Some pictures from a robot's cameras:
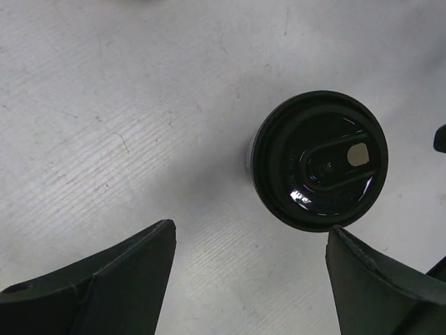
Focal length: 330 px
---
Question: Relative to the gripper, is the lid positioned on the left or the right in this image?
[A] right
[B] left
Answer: A

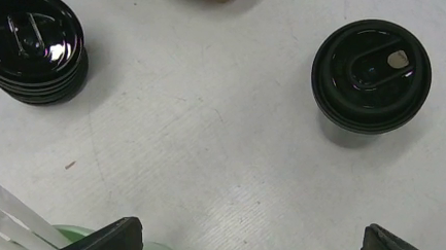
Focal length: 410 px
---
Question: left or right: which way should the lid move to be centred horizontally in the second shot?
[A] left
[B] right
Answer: A

